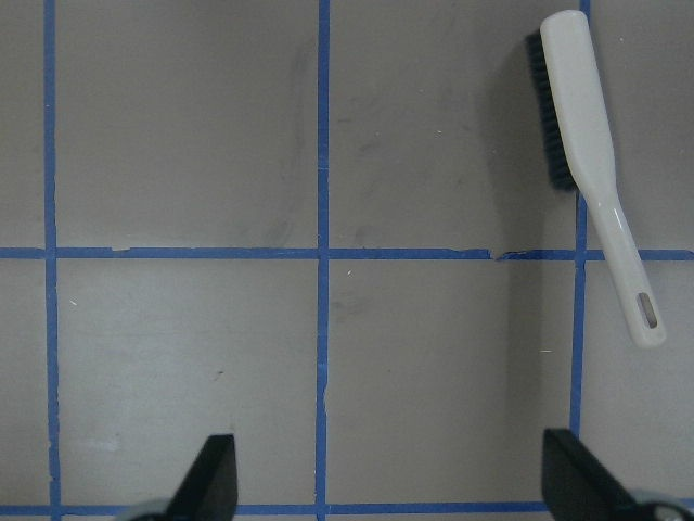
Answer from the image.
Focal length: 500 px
From the viewpoint of this photo, the spot at pixel (482, 144) is 45.7 centimetres away.
Going straight from the spot at pixel (270, 134) to the spot at pixel (108, 472) covers 34.4 centimetres.
The z-distance from the camera to the spot at pixel (568, 306) is 46.7 centimetres.
Taking depth into account, the spot at pixel (568, 306) and the spot at pixel (482, 144) are 17.1 centimetres apart.
The range from the camera to the spot at pixel (579, 244) is 46.5 centimetres.
The photo places the spot at pixel (108, 472) at a depth of 46.1 centimetres.
